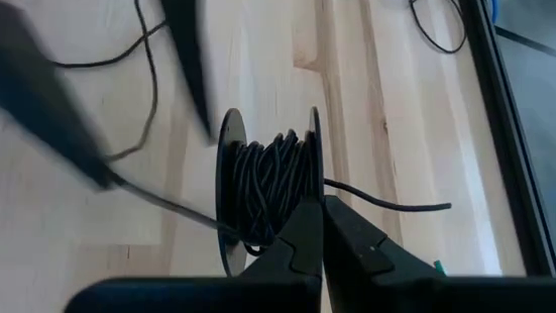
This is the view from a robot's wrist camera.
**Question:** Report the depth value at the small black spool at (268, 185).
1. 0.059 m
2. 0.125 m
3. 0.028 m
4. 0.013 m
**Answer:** 2. 0.125 m

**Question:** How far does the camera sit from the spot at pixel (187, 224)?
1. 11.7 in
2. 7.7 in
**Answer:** 2. 7.7 in

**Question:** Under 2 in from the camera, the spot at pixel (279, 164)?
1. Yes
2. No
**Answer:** 2. No

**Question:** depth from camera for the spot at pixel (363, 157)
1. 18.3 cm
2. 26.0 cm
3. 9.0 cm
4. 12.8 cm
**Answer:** 2. 26.0 cm

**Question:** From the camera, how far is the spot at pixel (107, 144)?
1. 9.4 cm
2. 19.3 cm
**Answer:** 2. 19.3 cm

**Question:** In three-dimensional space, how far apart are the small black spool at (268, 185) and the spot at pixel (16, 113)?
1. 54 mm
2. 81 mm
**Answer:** 2. 81 mm

